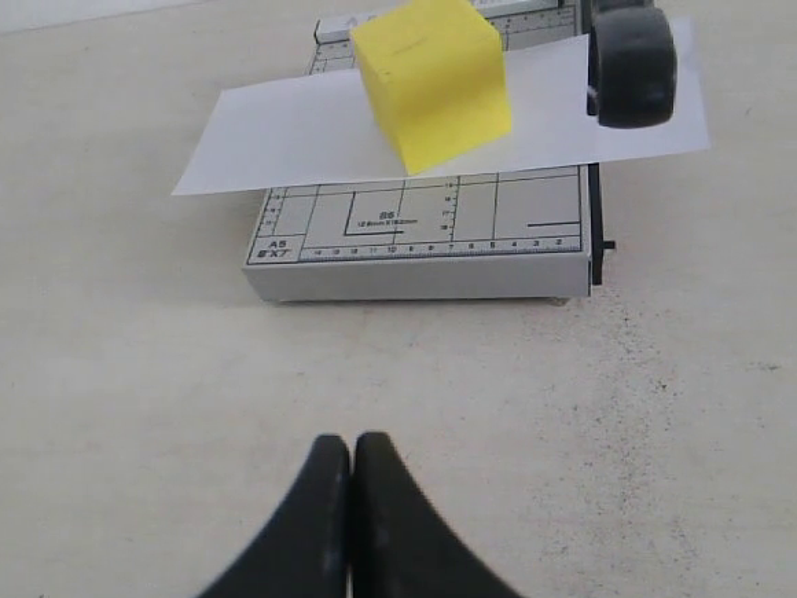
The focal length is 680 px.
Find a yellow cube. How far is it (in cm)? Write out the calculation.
Position in the image: (429, 55)
Endpoints: (373, 105), (501, 48)
Size in pixels = √((501 - 373)² + (105 - 48)²) = 140 px
True size ≈ 7.2 cm
Distance from the camera = focal length · true size / size in pixels = 680 · 7.2 / 140 = 35.0 cm
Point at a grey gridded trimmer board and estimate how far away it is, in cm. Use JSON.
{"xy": [487, 234], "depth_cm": 33.2}
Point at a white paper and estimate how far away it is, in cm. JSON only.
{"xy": [294, 131], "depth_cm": 42.5}
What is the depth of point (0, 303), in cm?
46.3
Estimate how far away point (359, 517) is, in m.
0.097
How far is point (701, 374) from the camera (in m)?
0.301
